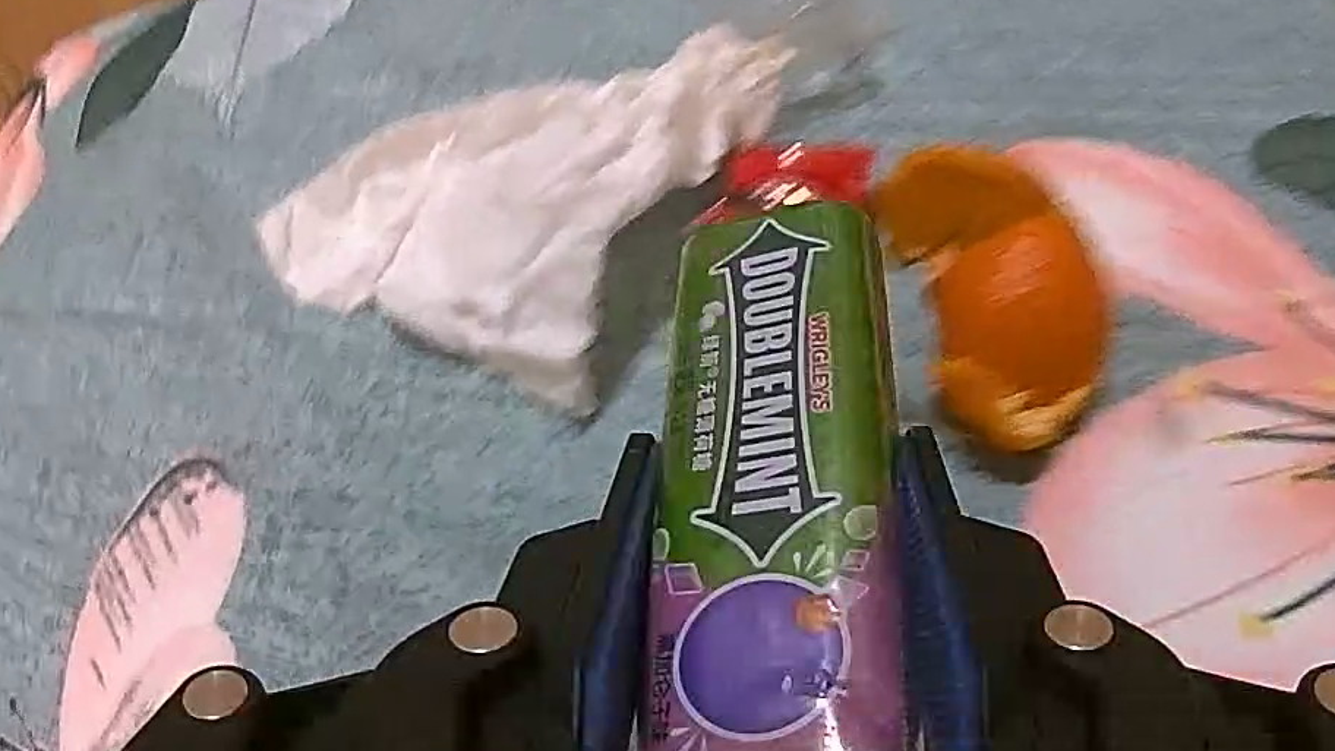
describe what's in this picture a black and blue gripper holds a gum container above a flower-patterned cloth, with a crumpled white tissue, something shiny and red, and a piece of orange peel nearby.
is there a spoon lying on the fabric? no, there's no spoon in view.
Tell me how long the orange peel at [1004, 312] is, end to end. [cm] Approximately 6.3 centimeters
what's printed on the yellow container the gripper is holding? it's green and purple, and says doublemint
